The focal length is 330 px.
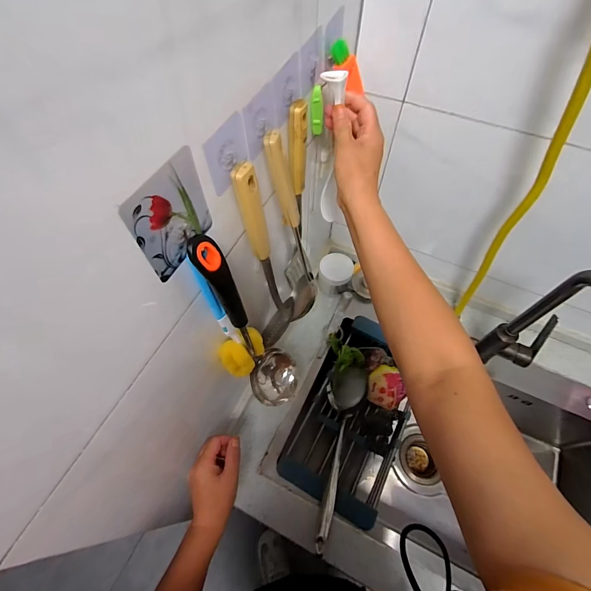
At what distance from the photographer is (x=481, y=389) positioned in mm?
297

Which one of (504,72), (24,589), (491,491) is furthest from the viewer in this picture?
(24,589)

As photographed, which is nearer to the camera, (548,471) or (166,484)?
(166,484)

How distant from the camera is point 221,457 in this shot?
47.9cm

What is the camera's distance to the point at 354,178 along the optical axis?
14.62 inches

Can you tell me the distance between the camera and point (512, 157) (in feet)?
1.640

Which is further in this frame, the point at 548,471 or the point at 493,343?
the point at 548,471

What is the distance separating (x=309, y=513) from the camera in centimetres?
57.3

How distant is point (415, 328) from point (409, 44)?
39.4 cm

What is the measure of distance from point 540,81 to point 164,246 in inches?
19.85

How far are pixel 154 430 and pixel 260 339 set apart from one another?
208 millimetres

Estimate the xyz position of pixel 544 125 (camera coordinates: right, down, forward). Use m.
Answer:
(0.339, -0.231, 0.450)

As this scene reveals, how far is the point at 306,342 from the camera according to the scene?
2.422 ft

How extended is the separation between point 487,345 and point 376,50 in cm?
57.5

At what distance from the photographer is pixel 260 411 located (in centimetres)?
66.1

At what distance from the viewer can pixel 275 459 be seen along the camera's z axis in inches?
24.58

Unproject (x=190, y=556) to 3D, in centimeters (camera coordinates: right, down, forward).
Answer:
(-13.0, 32.3, 40.8)

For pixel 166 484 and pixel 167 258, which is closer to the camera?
pixel 167 258

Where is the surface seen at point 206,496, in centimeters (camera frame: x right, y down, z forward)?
(-11.9, 26.9, 44.2)

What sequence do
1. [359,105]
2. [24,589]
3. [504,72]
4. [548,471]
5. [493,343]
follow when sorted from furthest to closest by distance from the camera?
1. [24,589]
2. [548,471]
3. [493,343]
4. [504,72]
5. [359,105]

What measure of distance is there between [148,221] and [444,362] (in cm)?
29.1

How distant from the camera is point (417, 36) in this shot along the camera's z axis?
44.1 centimetres

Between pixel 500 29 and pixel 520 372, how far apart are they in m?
0.658
